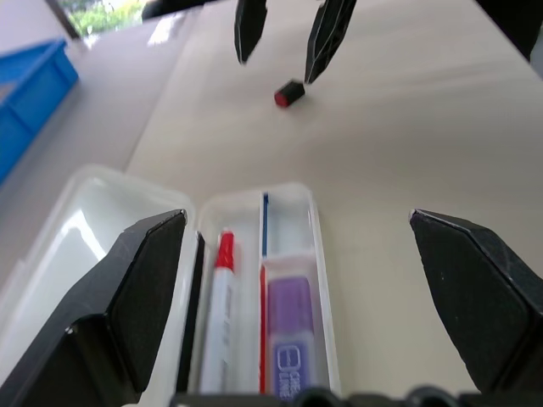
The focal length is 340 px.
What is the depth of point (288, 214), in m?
0.247
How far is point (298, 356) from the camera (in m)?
0.179
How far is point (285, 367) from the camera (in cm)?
17.7
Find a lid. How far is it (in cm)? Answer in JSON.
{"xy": [289, 294], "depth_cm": 20.3}
